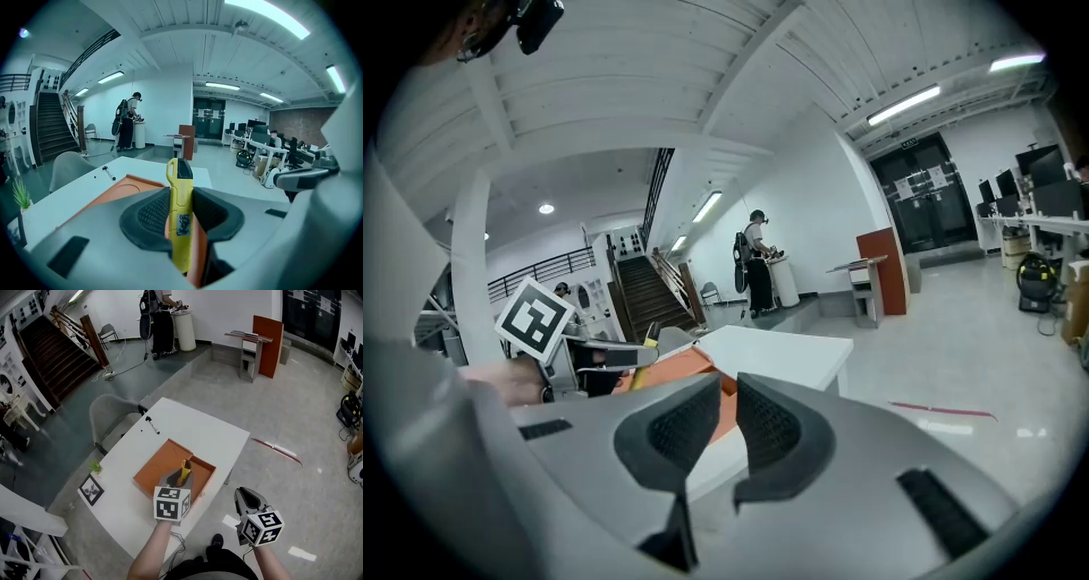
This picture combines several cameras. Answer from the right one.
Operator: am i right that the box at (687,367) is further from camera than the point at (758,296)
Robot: No.
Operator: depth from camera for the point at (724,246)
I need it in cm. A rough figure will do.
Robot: Approximately 421 centimetres.
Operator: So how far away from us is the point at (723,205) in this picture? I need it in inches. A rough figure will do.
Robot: Approximately 149 inches.
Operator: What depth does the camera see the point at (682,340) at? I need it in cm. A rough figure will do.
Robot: Approximately 117 centimetres.
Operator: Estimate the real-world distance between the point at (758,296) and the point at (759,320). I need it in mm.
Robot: Approximately 381 millimetres.
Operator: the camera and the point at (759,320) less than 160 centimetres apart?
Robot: No.
